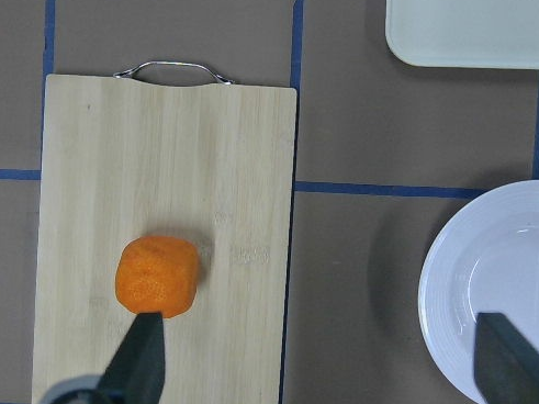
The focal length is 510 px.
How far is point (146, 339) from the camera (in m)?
0.131
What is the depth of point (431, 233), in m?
0.501
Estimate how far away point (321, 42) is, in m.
0.495
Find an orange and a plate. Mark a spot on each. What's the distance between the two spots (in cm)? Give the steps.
Orange: at (158, 266), depth ≈ 43.0 cm
Plate: at (524, 253), depth ≈ 49.0 cm
Difference across the image ≈ 33.9 cm
Depth difference = 49.0 - 43.0 = 6.0 cm
Distance = sqrt(difference across the image^2 + depth difference^2) = sqrt(33.9^2 + 6.0^2) = 34.4 cm
